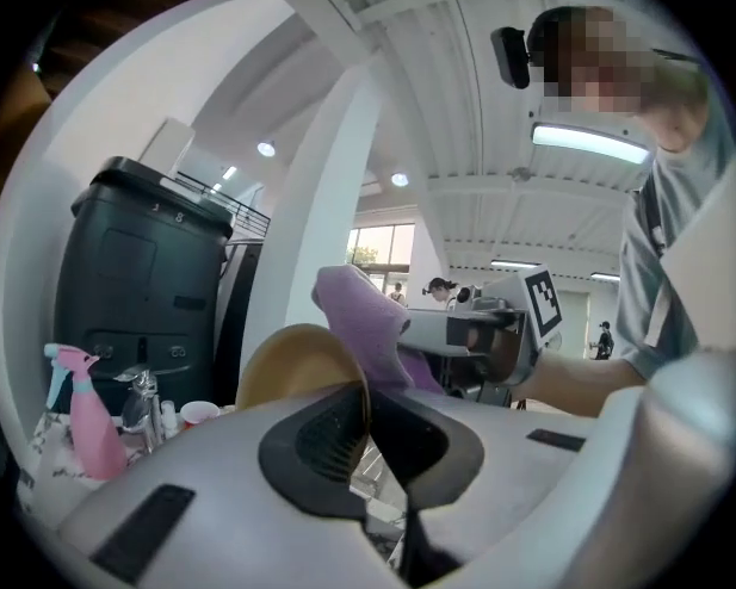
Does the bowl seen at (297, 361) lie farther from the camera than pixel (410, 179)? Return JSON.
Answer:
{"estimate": false}
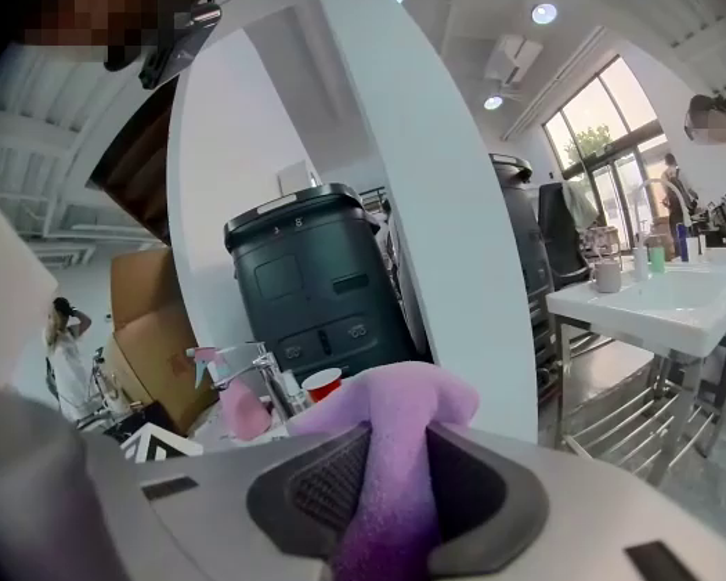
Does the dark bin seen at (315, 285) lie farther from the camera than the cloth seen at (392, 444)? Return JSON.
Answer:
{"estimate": true}
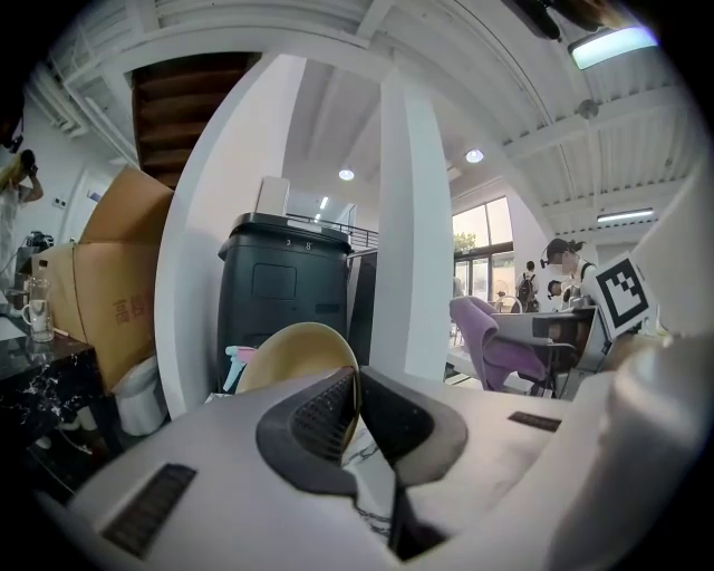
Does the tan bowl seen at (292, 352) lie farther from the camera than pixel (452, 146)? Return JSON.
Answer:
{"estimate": false}
